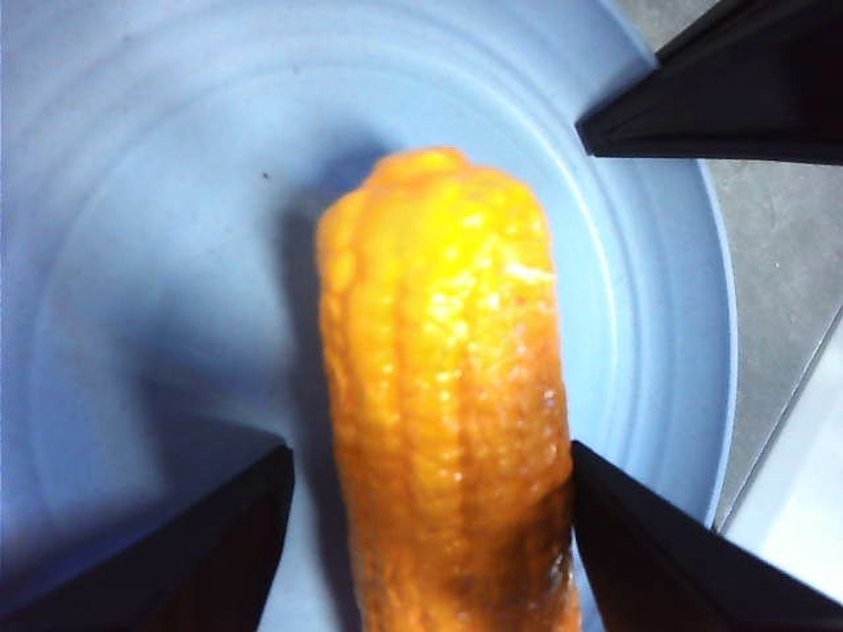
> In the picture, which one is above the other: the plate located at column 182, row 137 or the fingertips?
the plate located at column 182, row 137
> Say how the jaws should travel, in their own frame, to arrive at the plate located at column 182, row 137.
2.1 inches left; 2.4 inches up; 1.1 inches forward
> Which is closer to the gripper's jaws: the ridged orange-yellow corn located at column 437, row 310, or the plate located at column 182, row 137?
the ridged orange-yellow corn
